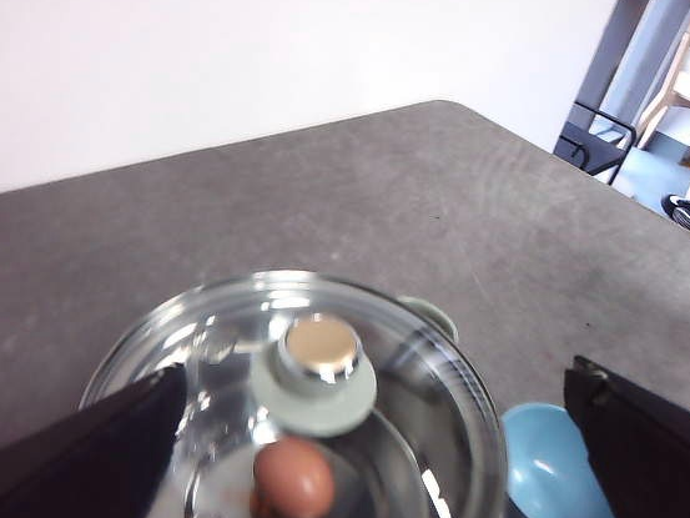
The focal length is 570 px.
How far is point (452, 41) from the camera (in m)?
1.050
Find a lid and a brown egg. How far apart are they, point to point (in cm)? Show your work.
Lid: pixel (312, 356), depth: about 29.8 cm
Brown egg: pixel (292, 474), depth: about 36.2 cm
Difference in the image plane: about 8.8 cm
Depth difference = 36.2 - 29.8 = 6.4 cm
Distance = sqrt(difference in the image plane^2 + depth difference^2) = sqrt(8.8^2 + 6.4^2) = 10.9 cm
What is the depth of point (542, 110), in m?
1.502
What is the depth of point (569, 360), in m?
0.614
